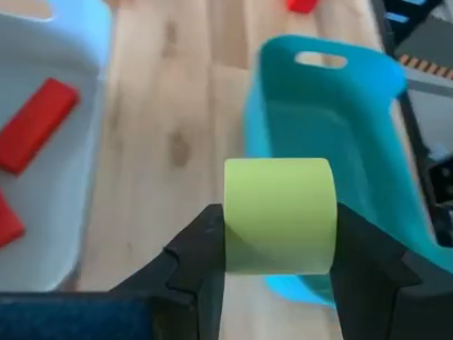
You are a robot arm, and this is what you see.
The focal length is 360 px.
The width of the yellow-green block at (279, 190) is 2.9 centimetres.
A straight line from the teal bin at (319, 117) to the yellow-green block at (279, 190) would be 27.9 centimetres long.
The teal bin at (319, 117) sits 36.3 centimetres from the camera.
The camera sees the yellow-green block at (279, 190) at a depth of 9.7 centimetres.
